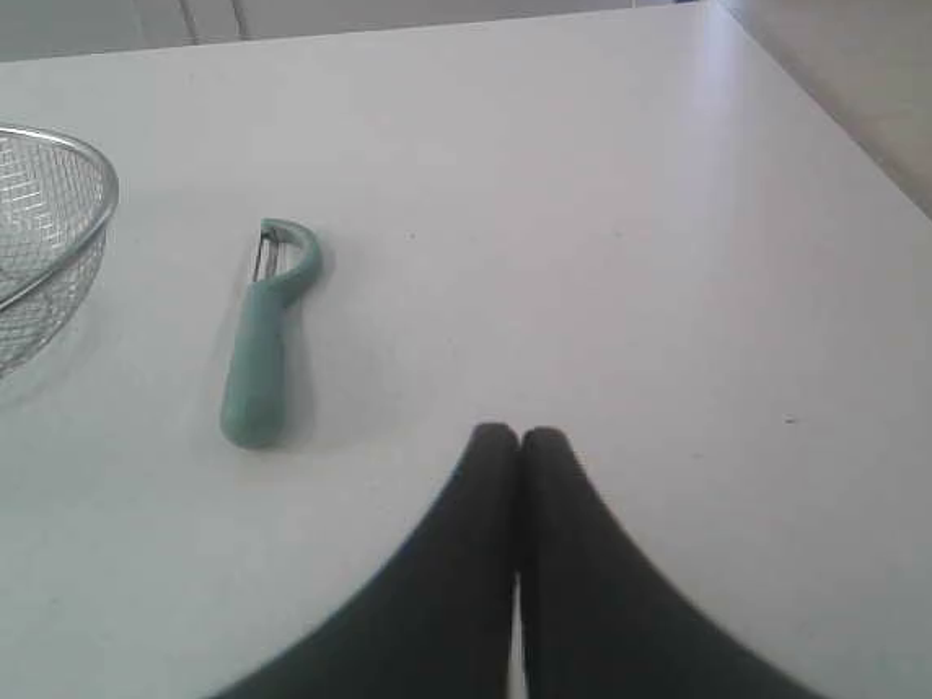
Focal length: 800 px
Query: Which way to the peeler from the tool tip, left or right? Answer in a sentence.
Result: It's left for the peeler.
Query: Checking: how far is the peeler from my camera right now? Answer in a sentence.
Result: I'd say 13.0 inches.
